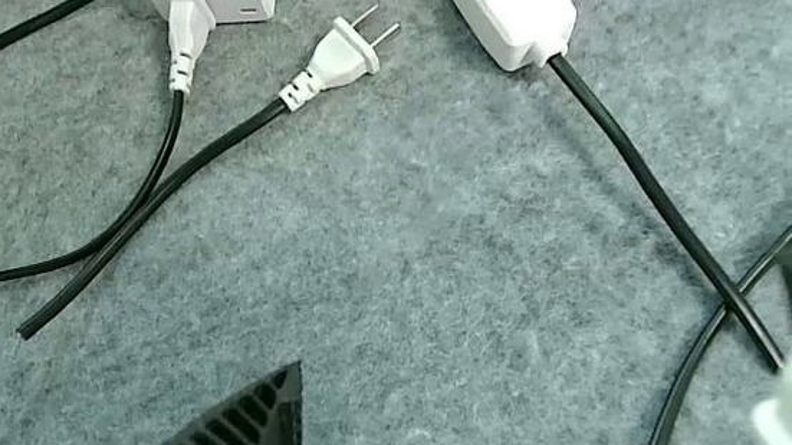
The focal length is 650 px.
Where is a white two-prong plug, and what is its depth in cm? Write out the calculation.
Pixel: (347, 56)
Endpoints: (317, 45), (360, 77)
Apparent size = sqrt((360 - 317)**2 + (77 - 45)**2) = 54 px
True size ~ 2.0 cm
Depth = focal length * true size / apparent size = 650 * 2.0 / 54 = 24.1 cm
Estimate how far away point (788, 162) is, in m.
0.218
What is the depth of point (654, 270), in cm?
21.4
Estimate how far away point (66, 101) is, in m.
0.271
